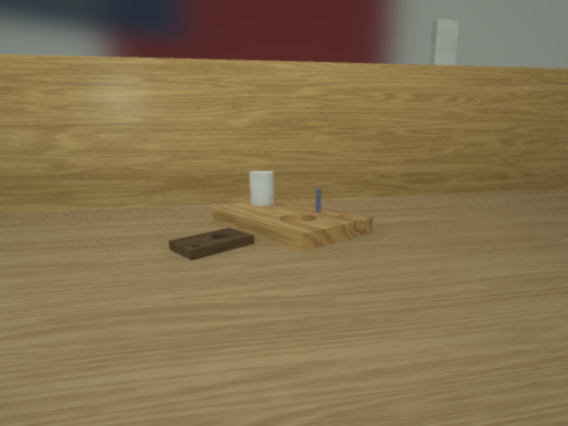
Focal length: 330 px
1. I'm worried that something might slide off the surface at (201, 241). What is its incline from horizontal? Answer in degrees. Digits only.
1
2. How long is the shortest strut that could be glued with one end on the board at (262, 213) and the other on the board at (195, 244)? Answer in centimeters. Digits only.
1.9
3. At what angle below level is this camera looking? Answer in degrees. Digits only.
12
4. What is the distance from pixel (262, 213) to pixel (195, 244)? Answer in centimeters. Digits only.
11.6
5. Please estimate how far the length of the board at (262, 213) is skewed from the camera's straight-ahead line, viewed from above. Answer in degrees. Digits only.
38
